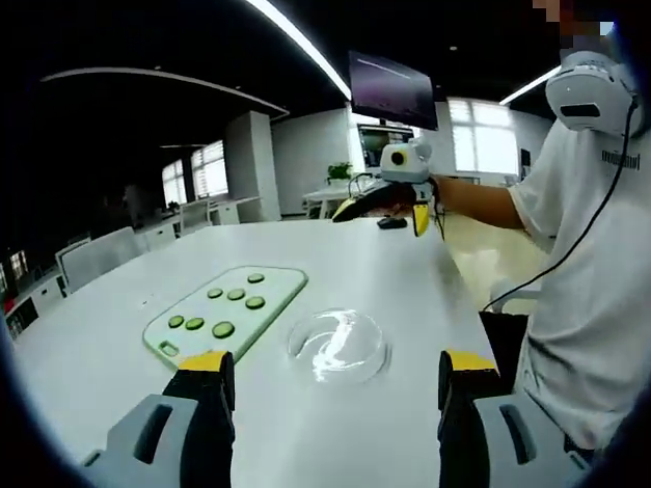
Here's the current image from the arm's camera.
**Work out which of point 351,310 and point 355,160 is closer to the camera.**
Point 351,310

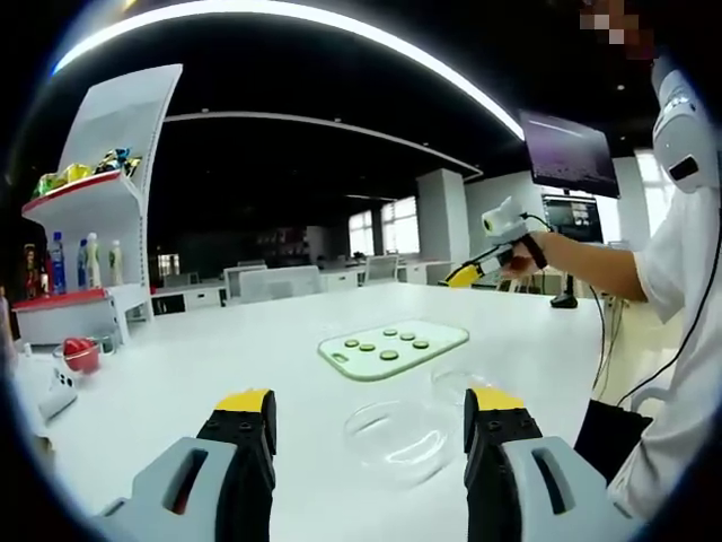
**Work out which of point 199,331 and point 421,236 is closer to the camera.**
Point 199,331

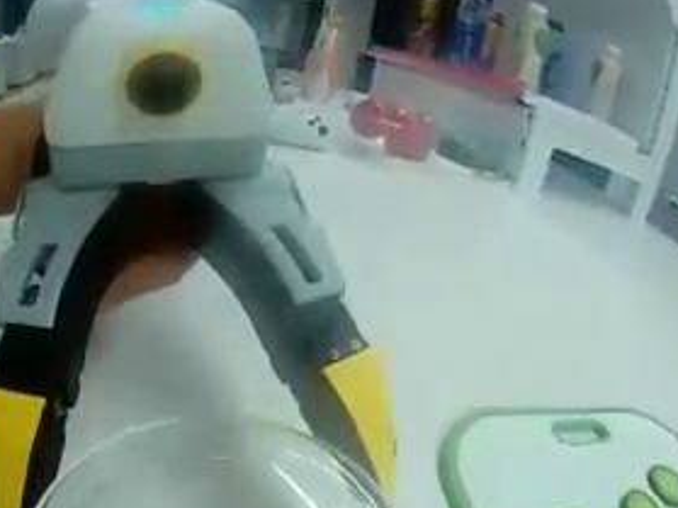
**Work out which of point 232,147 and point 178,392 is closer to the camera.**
Point 232,147

